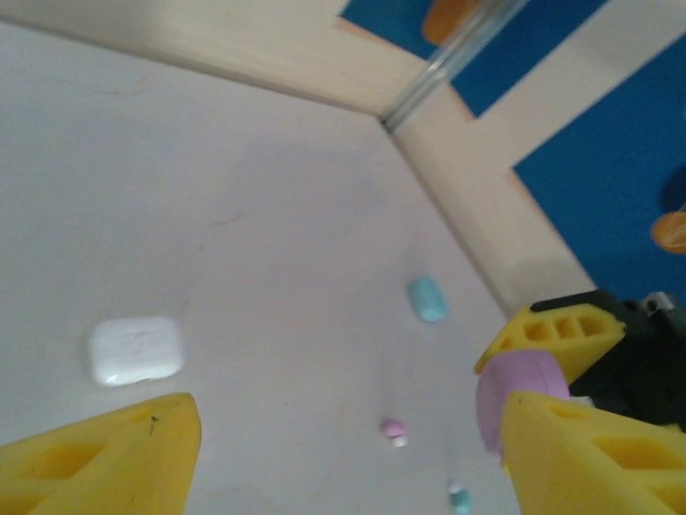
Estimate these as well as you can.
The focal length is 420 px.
What is the depth value of the spot at pixel column 346, row 285?
Options: 48.1 cm | 82.9 cm
=> 48.1 cm
What's the distance from my viewpoint to the spot at pixel column 596, row 33?
Options: 17.5 cm | 33.4 cm | 122.4 cm | 64.0 cm
=> 64.0 cm
Depth estimate for the spot at pixel column 357, row 58, please.
Options: 23.4 cm | 68.8 cm | 40.2 cm | 117.9 cm
=> 68.8 cm
What's the camera's distance to the spot at pixel column 331, row 16?
Options: 35.9 cm | 58.9 cm | 158.5 cm | 96.6 cm
=> 58.9 cm
Pick the nearer of the spot at pixel column 502, row 29 and the spot at pixel column 385, row 104.
Options: the spot at pixel column 502, row 29 | the spot at pixel column 385, row 104
=> the spot at pixel column 502, row 29
